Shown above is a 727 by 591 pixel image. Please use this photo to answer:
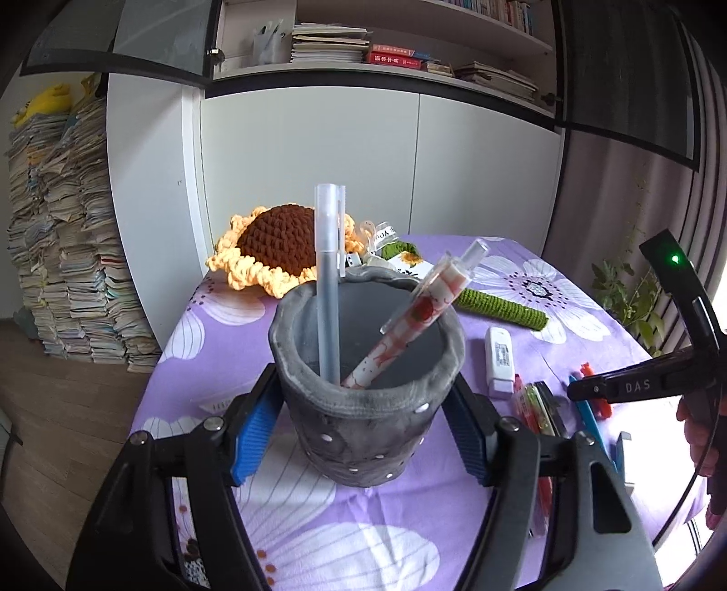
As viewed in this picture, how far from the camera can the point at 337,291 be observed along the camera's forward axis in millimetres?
110

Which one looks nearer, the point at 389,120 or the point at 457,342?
the point at 457,342

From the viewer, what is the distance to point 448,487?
5.44 inches

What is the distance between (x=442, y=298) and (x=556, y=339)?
0.267 m

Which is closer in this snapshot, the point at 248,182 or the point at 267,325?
the point at 267,325

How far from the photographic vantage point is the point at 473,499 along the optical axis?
12.9 cm

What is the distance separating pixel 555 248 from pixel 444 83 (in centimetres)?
66.4

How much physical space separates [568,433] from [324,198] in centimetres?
23.6

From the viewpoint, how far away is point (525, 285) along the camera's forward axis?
0.362m

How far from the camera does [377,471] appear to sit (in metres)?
0.107

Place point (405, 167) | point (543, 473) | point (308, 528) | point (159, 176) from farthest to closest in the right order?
1. point (405, 167)
2. point (159, 176)
3. point (308, 528)
4. point (543, 473)

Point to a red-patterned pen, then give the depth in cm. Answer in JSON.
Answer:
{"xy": [409, 328], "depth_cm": 9.4}

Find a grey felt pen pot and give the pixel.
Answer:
(364, 387)

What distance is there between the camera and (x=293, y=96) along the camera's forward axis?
0.482m

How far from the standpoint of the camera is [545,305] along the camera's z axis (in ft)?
1.059

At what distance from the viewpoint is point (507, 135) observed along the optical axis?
60.9cm

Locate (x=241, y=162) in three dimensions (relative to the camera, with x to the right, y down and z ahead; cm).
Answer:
(-28.4, -30.8, 54.1)

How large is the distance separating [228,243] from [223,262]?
0.047m

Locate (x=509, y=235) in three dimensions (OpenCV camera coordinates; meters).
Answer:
(0.461, -0.196, 0.789)

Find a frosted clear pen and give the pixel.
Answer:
(328, 282)
